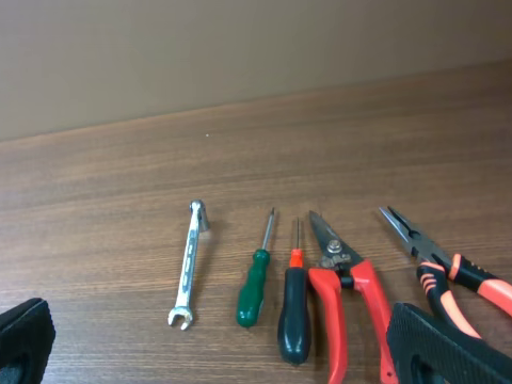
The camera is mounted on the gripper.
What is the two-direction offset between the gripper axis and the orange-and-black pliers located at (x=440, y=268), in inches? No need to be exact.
Right by 7in, down by 4in

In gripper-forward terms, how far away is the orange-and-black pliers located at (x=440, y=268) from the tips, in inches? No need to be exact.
6in

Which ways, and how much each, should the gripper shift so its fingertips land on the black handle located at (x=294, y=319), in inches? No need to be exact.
Right by 2in, down by 4in, forward by 4in

